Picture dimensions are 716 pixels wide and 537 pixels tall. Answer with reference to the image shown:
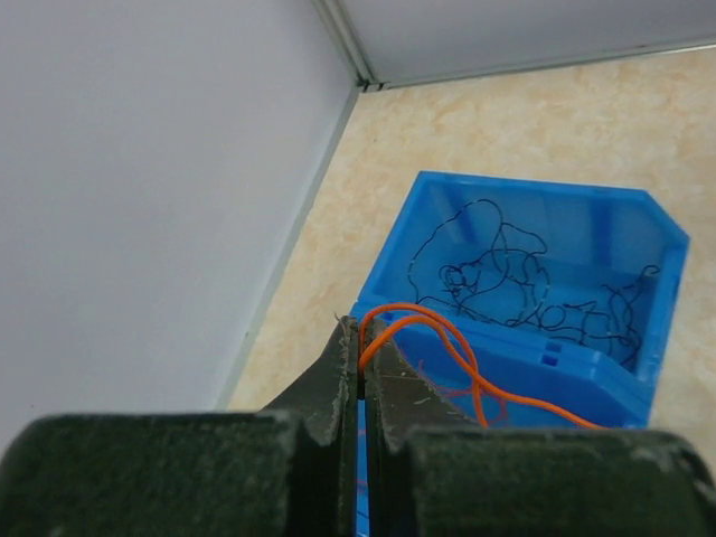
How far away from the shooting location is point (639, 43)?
0.611 metres

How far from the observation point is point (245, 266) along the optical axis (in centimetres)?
64.3

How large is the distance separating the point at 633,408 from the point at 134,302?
18.30 inches

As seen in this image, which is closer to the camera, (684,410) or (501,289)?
(684,410)

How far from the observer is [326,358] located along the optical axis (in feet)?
0.372

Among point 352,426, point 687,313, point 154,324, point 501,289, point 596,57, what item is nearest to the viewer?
point 352,426

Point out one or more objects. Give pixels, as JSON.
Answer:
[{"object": "red-orange cable", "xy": [441, 336]}]

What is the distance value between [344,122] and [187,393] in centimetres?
46.9

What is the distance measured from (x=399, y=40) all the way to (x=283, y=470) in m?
0.827

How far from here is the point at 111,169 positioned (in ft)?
1.555

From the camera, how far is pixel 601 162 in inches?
21.10

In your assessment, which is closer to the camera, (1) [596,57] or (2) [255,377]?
(2) [255,377]

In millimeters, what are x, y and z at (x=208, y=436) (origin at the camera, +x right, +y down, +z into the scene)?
(-11, 12, 34)

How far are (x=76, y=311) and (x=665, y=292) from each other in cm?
51.7

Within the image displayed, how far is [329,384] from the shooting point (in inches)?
3.80

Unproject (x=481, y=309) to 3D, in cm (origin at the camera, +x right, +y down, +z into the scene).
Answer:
(12.7, 4.2, 49.6)

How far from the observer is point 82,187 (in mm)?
451

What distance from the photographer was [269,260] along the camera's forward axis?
67.3cm
